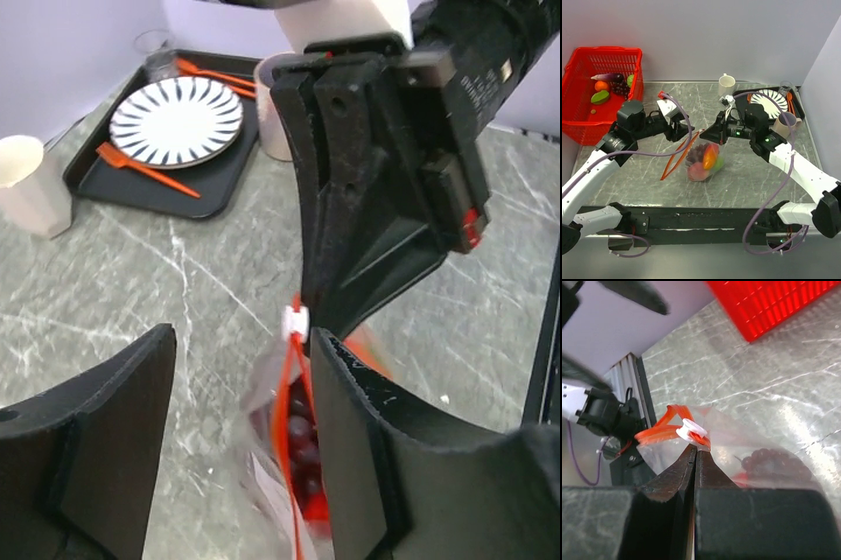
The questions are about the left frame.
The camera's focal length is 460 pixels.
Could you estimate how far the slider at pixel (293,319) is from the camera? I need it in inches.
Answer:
7.8 in
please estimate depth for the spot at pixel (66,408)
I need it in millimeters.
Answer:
79 mm
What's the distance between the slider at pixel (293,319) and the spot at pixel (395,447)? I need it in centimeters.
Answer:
14.0 cm
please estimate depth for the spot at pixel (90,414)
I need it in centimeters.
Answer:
7.6 cm
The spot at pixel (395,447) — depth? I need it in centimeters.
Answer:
5.8 cm
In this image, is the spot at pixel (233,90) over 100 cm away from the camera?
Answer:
no
